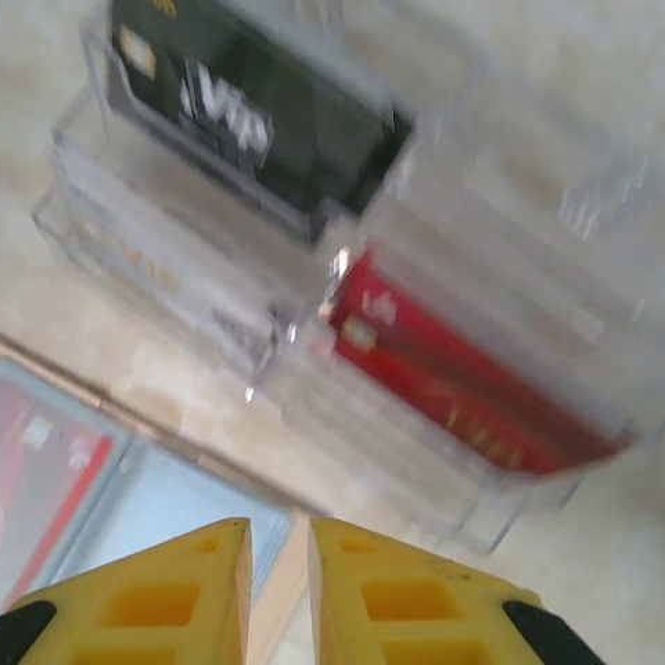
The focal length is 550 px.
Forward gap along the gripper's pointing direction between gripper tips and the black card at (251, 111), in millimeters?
93 mm.
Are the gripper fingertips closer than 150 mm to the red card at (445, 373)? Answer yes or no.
yes
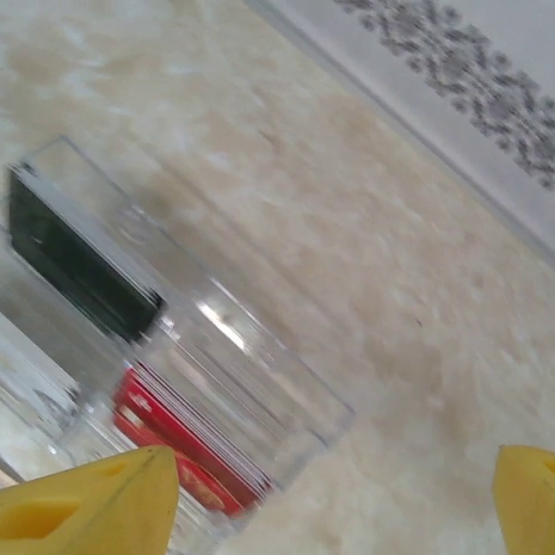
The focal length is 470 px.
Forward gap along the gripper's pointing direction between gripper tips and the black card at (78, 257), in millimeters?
133 mm.
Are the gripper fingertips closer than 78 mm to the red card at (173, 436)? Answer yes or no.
no
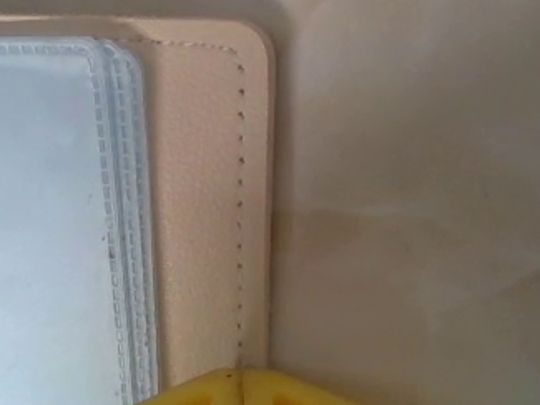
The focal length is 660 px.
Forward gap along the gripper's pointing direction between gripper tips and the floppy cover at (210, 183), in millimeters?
9 mm.
